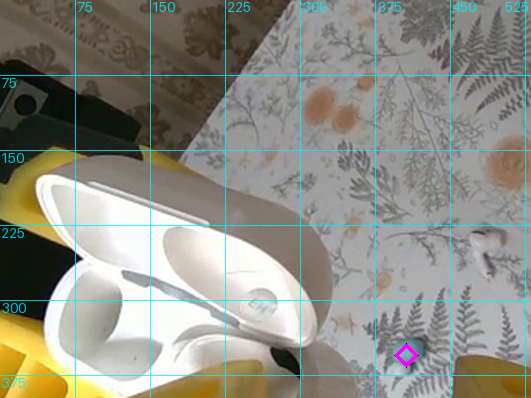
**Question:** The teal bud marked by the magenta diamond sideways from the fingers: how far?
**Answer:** Roughly 4 centimetres to the right.

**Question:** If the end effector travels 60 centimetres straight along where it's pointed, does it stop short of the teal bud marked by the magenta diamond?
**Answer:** no

